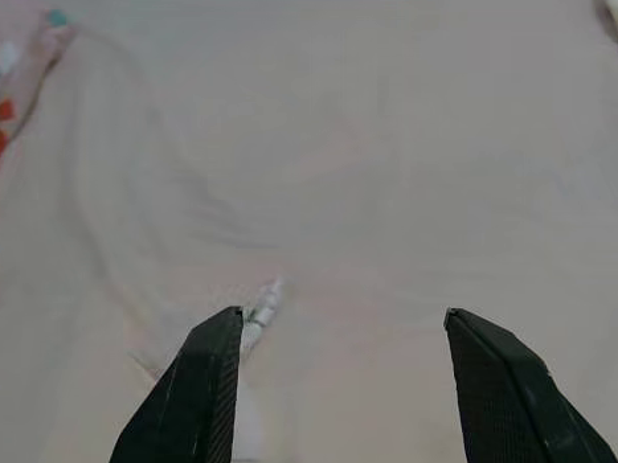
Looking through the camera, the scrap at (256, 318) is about 43.0 cm away.
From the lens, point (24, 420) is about 37.9 cm away.
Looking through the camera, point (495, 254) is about 48.1 cm away.
